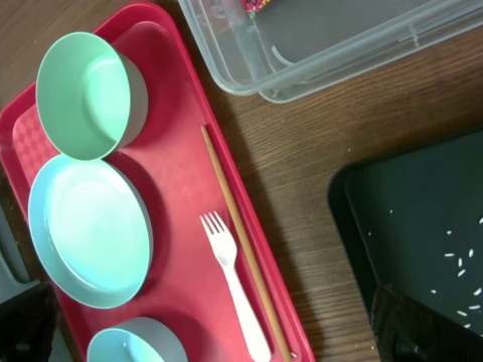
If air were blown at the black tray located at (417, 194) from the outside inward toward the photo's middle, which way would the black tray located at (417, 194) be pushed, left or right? Left.
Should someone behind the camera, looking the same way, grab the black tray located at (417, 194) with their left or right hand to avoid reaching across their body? Right.
